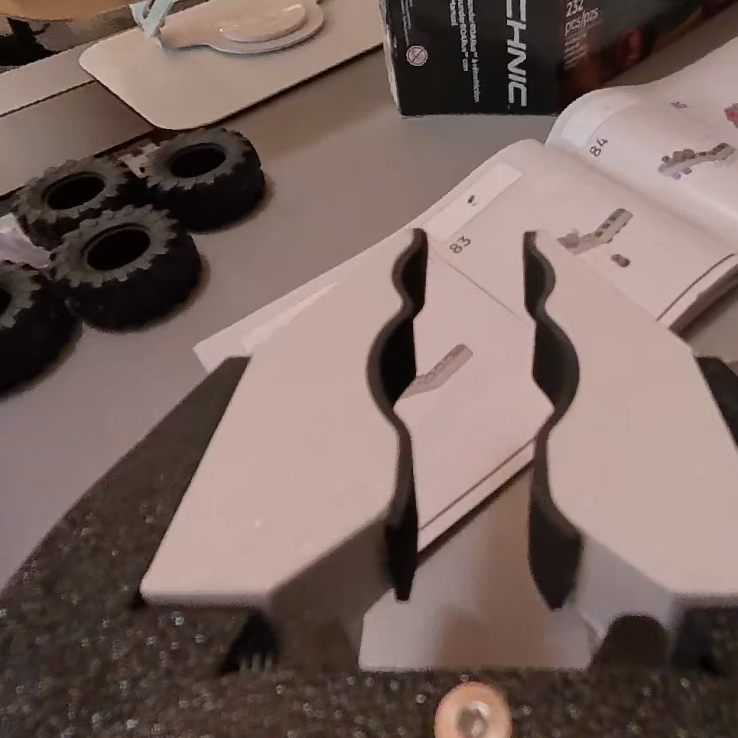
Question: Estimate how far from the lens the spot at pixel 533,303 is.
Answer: The depth is 0.125 metres.

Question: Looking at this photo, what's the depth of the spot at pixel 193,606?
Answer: 0.070 metres.

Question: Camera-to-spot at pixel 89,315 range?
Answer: Its depth is about 0.280 metres.

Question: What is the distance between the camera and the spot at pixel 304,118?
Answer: Close to 0.365 metres.

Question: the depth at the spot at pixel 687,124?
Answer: I'd say 0.273 metres.

